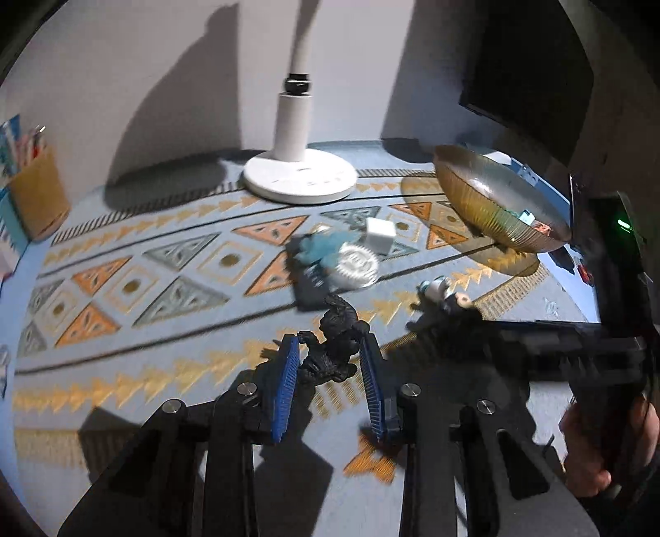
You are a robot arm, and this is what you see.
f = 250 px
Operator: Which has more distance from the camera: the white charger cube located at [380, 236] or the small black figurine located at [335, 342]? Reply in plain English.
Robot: Comparing the white charger cube located at [380, 236] and the small black figurine located at [335, 342], the more distant object is the white charger cube.
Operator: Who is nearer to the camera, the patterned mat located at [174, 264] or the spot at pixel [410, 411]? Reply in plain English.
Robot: From the camera's viewpoint, the closer of the patterned mat located at [174, 264] and the spot at pixel [410, 411] is the spot at pixel [410, 411].
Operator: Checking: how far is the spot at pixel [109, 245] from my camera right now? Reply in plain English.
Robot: In camera coordinates, the spot at pixel [109, 245] has a depth of 8.0 inches.
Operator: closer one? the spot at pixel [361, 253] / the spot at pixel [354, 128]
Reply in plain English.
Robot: In the depth comparison of the spot at pixel [361, 253] and the spot at pixel [354, 128], the closer one is the spot at pixel [361, 253].
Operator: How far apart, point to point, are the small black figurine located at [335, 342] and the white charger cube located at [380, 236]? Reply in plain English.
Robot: distance from the small black figurine located at [335, 342] to the white charger cube located at [380, 236] is roughly 5.3 inches
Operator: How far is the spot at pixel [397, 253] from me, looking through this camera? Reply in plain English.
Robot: The depth of the spot at pixel [397, 253] is 10.0 inches.
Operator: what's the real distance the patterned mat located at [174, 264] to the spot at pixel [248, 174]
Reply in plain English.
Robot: Measured point to point, the patterned mat located at [174, 264] and the spot at pixel [248, 174] are 6.1 inches apart.
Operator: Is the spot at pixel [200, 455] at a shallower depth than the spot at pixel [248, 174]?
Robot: Yep.
